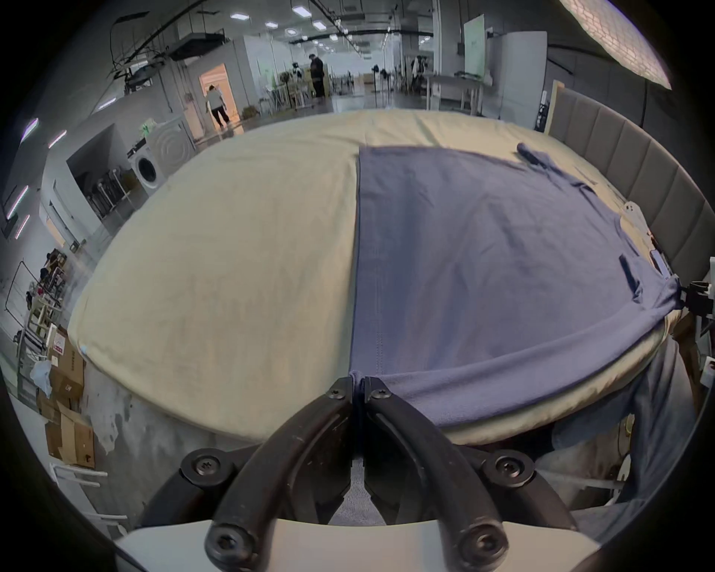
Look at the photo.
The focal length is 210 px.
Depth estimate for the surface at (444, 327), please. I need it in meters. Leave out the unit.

0.162

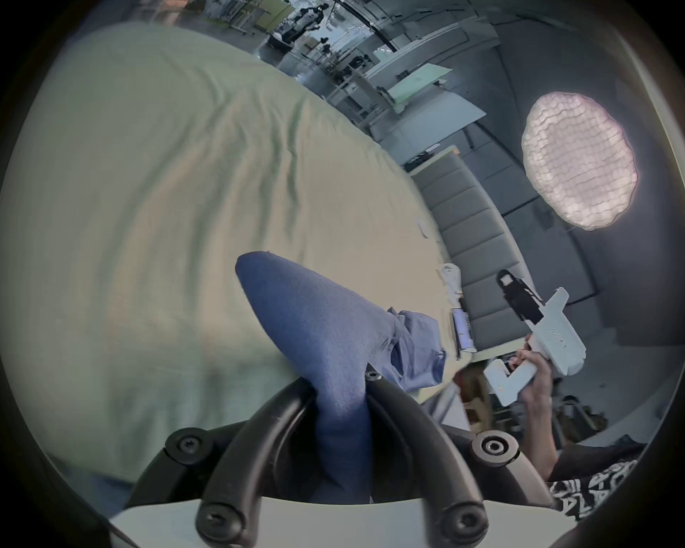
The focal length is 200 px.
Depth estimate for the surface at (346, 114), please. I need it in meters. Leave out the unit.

3.014

